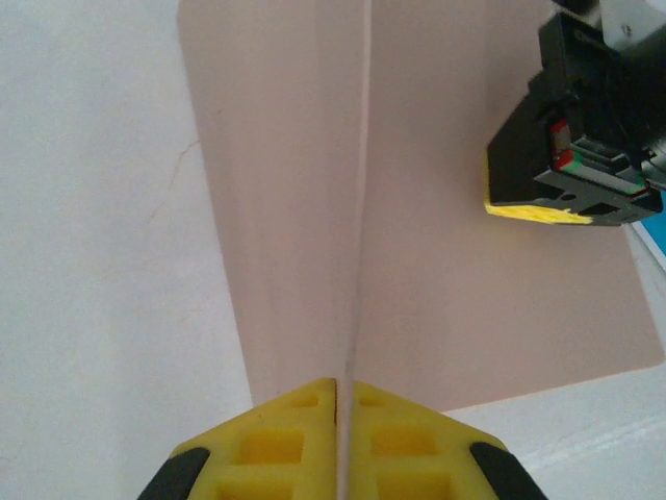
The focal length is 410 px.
Distance of the folder at [437, 240] from the lens? No need to be exact.
26 centimetres
How far into the scene is point [4, 282], counting from the camera? No need to be exact.
30 centimetres
Please compute the straight-line distance between the folder at [437, 240] and point [116, 430]. No need to be exact.
25 centimetres
Which of point [429, 281] and point [94, 41] is the camera farther from?
Point [94, 41]
How far does the camera sit from point [150, 442]? No need to be exact.
27 centimetres
Estimate, in the real 3D scene, the distance from point [429, 281] to point [150, 442]. No need to be exact.
22 centimetres
